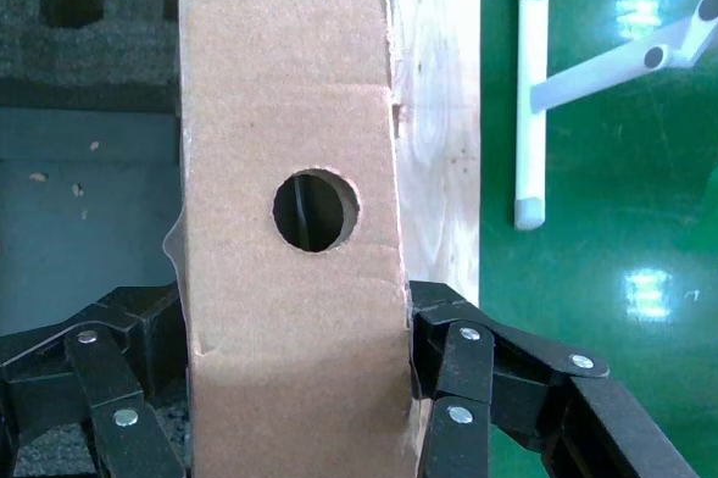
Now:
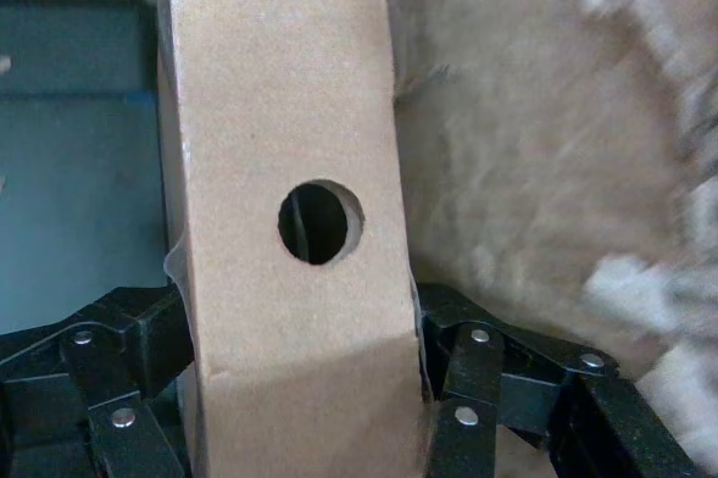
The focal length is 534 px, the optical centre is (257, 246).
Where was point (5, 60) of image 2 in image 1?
[95, 143]
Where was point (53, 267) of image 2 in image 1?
[111, 268]
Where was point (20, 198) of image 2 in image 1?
[95, 223]
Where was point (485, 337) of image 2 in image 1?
on the gripper
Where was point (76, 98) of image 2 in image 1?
[135, 165]
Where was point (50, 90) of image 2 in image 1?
[120, 160]
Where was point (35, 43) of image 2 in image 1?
[114, 132]
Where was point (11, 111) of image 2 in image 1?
[96, 171]
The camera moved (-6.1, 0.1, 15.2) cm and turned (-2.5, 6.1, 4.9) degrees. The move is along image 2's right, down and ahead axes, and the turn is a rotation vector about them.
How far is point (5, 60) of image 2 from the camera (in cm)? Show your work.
In image 1: (95, 143)
Lens distortion: small
With the camera's turn undone = (95, 143) rotated by (2.5, -6.1, -4.9) degrees = (19, 131)
Disparity in y = 131 − 60 = 71 px
Pixels from centre = 131 − 246 = -115 px
Depth = (focal length × move down − pixels from centre × move ahead) / disparity = (534 × 0.1 − (-115) × 15.2) / 71 = (53.4 − (-1748)) / 71 = 1801.4 / 71 = 25.4 cm
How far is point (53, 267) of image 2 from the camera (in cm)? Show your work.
In image 1: (111, 268)
Lens distortion: small
With the camera's turn undone = (111, 268) rotated by (2.5, -6.1, -4.9) degrees = (50, 260)
Disparity in y = 260 − 267 = -7 px, too small to triangulate
Estimated depth ≈ 27.3 cm
